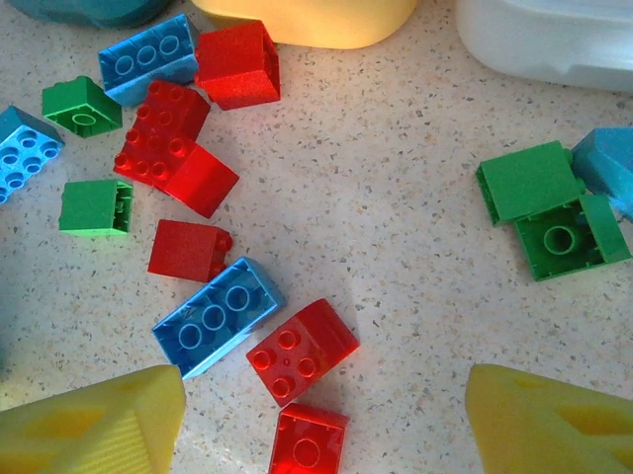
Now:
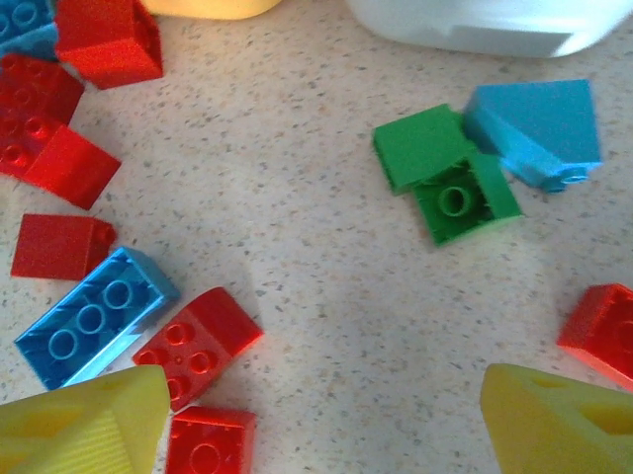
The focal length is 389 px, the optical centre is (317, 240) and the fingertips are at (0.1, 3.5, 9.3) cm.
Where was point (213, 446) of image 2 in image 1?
[314, 442]
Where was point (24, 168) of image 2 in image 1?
[165, 181]
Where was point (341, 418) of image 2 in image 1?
[428, 431]
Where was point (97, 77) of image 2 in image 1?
[223, 100]
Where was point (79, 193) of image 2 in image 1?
[203, 203]
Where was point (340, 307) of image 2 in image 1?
[434, 328]
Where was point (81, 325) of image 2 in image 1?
[205, 321]
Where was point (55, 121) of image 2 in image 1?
[190, 141]
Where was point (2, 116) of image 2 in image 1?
[148, 134]
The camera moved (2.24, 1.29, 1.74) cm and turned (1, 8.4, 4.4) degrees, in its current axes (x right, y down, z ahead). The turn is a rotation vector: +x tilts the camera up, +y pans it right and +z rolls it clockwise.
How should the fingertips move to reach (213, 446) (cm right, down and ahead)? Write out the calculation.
Match in image 1: (314, 442)
Lens distortion: small
Without the rotation = (314, 442) rotated by (-1, -8.4, -4.4) degrees = (272, 454)
Shift in x = 272 - 213 = 59 px
Pixels from centre = 272 - 317 = -45 px
Depth = (focal length * move right - pixels from centre * move ahead) / shift = (389 * 2.24 - (-45) * 1.74) / 59 = (871.36 - (-78.3)) / 59 = 949.66 / 59 = 16.1 cm
Right of the camera = (x - centre x) * depth / focal length = (213 - 317) * 16.1 / 389 = -4.3 cm
Down from the camera = (y - centre y) * depth / focal length = (446 - 240) * 16.1 / 389 = 8.5 cm
From the fingertips = (right, down, depth) - fingertips = (-4.3, 8.5, 16.1) - (0.1, 3.5, 9.3) = (-4.4, 5.0, 6.8) cm
Is that point where the fingertips would close? no
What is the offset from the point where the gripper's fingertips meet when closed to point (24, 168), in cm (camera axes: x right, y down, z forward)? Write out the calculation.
Match in image 1: (165, 181)
Lens distortion: small
Without the rotation = (165, 181) rotated by (-1, -8.4, -4.4) degrees = (91, 199)
Shift in x = 91 - 24 = 67 px
Pixels from centre = 91 - 317 = -226 px
Depth = (focal length * move right - pixels from centre * move ahead) / shift = (389 * 2.24 - (-226) * 1.74) / 67 = (871.36 - (-393.24)) / 67 = 1264.6 / 67 = 18.9 cm
Right of the camera: about -14.5 cm
Down from the camera: about -3.6 cm
From the fingertips = (right, down, depth) - fingertips = (-14.5, -3.6, 18.9) - (0.1, 3.5, 9.3) = (-14.6, -7.1, 9.6) cm
Is that point where the fingertips would close? no
